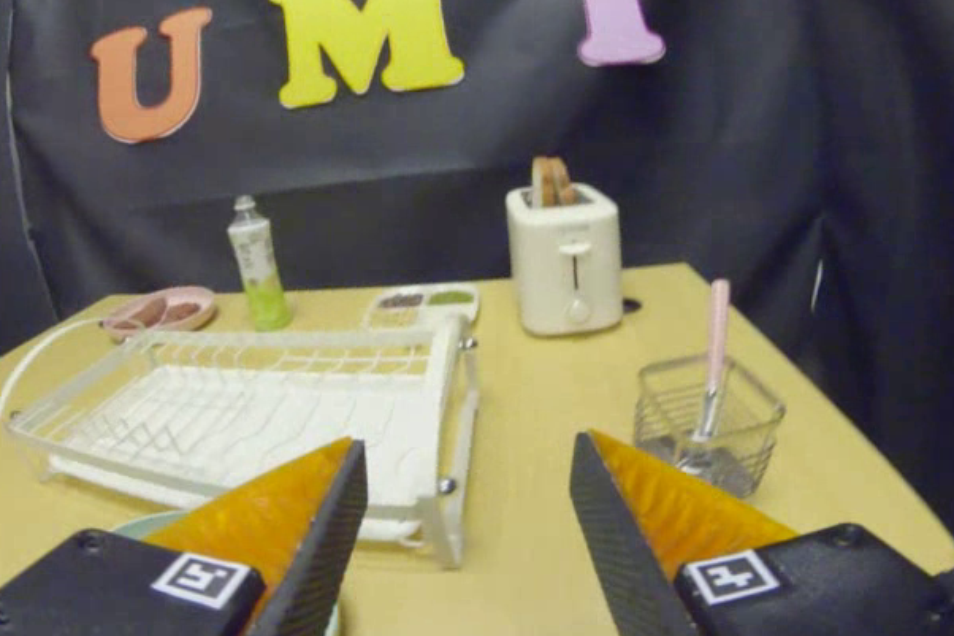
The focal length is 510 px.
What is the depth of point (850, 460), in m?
0.275
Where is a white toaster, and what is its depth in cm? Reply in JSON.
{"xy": [560, 237], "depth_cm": 56.5}
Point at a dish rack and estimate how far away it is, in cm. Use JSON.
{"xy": [194, 408], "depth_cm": 47.1}
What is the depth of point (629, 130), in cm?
89.6
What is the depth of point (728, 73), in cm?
84.5
